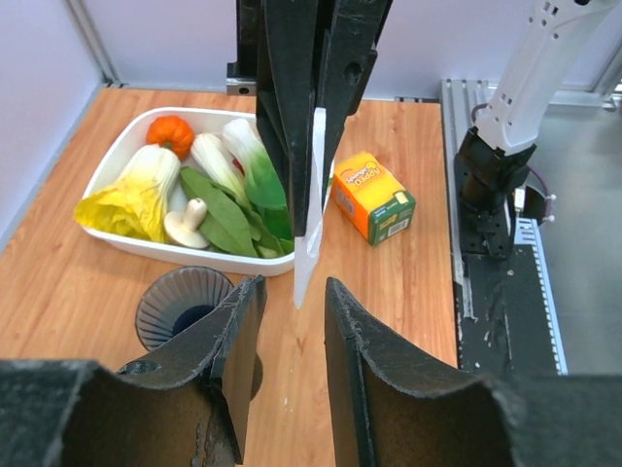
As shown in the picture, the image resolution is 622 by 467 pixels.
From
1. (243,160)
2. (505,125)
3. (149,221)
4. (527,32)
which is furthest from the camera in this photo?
(243,160)

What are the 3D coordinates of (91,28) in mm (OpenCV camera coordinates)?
(-451, -421, 843)

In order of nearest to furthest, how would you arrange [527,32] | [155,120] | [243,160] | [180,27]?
[527,32], [243,160], [155,120], [180,27]

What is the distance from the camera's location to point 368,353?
8.3 centimetres

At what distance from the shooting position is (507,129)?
53.1cm

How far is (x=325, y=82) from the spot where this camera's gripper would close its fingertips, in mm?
96

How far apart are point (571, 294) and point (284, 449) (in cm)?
44.1

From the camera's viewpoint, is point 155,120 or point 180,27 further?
point 180,27

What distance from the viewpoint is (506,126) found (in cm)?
52.9

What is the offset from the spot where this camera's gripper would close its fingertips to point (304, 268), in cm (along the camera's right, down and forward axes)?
(0.4, -0.1, 7.0)

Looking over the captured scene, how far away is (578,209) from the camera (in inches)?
26.51

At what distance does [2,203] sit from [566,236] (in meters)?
0.909

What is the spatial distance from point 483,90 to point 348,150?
0.312 metres

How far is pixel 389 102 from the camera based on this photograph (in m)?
0.836

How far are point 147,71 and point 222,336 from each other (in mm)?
982

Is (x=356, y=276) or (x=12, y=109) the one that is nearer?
(x=356, y=276)

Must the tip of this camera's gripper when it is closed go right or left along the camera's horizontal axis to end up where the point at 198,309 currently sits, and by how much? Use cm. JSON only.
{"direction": "left", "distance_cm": 11.1}

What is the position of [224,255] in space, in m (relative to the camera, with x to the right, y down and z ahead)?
(-0.114, 0.029, 0.548)

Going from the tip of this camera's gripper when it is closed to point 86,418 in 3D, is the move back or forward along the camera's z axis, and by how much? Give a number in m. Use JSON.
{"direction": "back", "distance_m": 0.118}

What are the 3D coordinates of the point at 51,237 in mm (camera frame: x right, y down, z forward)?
(-427, 7, 669)

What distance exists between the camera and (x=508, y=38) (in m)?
0.785

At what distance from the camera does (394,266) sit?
62.8cm

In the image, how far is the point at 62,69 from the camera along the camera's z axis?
80.0 centimetres

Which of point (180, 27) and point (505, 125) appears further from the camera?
point (180, 27)

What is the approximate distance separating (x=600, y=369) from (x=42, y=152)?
95.4cm

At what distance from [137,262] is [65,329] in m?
0.136

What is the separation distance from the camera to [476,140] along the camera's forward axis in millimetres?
583
